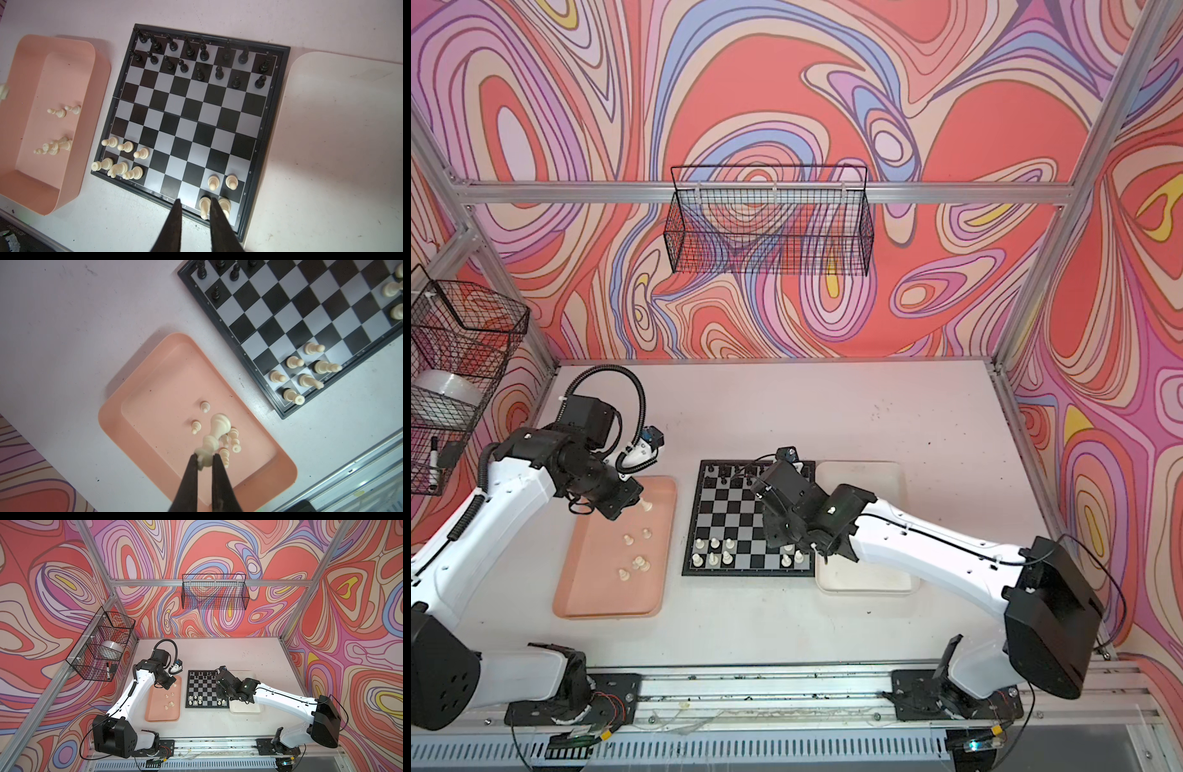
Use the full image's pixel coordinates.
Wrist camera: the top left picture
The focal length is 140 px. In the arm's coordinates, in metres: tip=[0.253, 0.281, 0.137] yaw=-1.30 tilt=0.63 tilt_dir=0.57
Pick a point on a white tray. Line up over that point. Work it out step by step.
White tray: pixel (338, 130)
Where the gripper would land: (209, 174)
Gap right in the picture ≈ 0.170 m
Gap up in the picture ≈ 0.053 m
Picture right, in the arm's axes = (cos(yaw), sin(yaw)) = (cos(-1.30), sin(-1.30)) = (0.267, -0.964)
Picture up, in the arm's axes = (-sin(yaw), cos(yaw)) = (0.964, 0.267)
Move = gap right · picture right + gap up · picture up = 0.170 · (0.267, -0.964) + 0.053 · (0.964, 0.267) = (0.096, -0.150) m
New position = tip + move = (0.253, 0.281) + (0.096, -0.150) = (0.349, 0.131) m
Length of the move = √(0.096² + (-0.150)²) = 0.178 m
Lined up before the move (within 0.02 m)? 0.178 ≥ 0.02, so no
